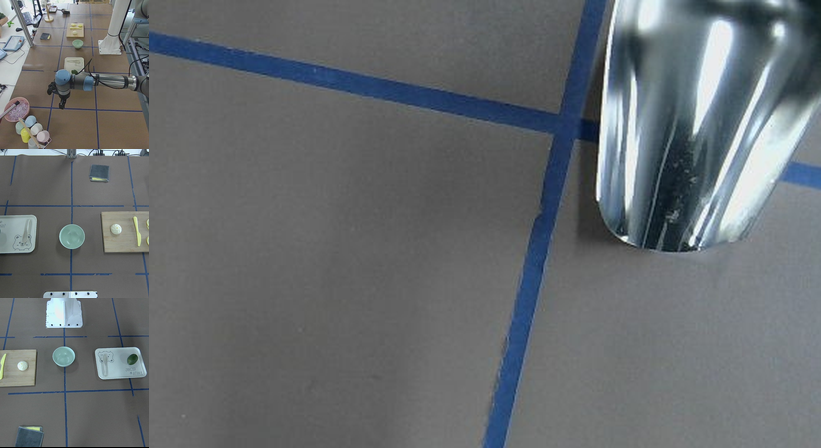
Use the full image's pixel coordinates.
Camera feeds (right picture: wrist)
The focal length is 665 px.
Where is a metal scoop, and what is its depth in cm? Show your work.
Pixel: (721, 87)
Edges: (602, 86), (820, 102)
Apparent size = √((820 − 602)² + (102 − 86)²) = 219 px
Actual size ≈ 9.1 cm
Depth = focal length × actual size ÷ apparent size = 665 × 9.1 ÷ 219 = 27.6 cm
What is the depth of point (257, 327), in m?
0.328
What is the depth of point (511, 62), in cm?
32.1
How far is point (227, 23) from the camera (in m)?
0.332
